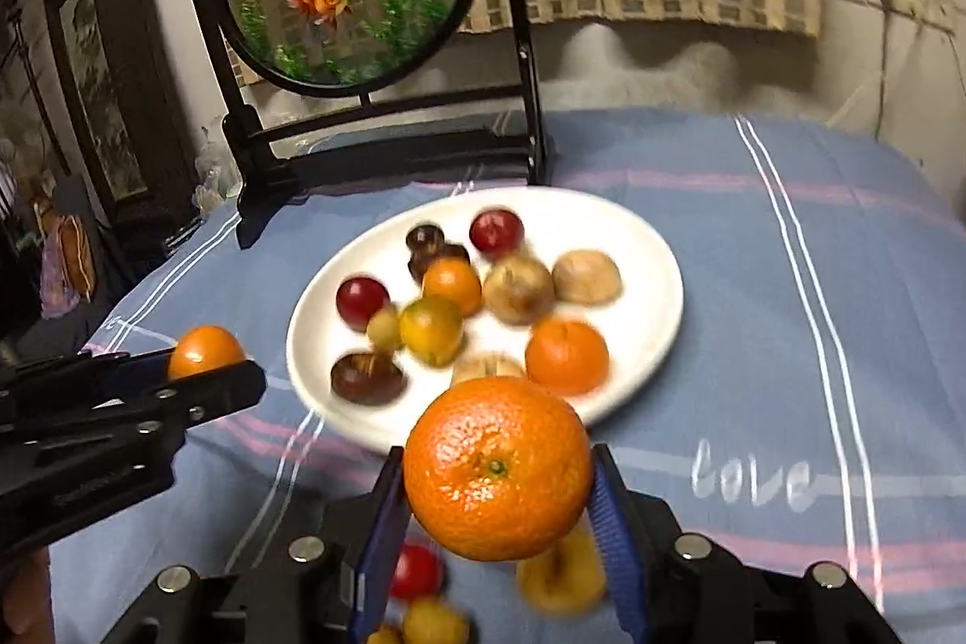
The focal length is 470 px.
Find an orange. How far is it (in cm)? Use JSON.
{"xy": [498, 469], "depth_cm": 9.4}
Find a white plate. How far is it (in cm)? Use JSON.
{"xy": [638, 327], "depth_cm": 27.5}
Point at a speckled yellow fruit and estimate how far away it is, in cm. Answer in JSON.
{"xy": [433, 629], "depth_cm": 16.0}
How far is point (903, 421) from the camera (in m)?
0.19
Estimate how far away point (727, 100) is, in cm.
85.9
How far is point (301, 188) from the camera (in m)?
0.51
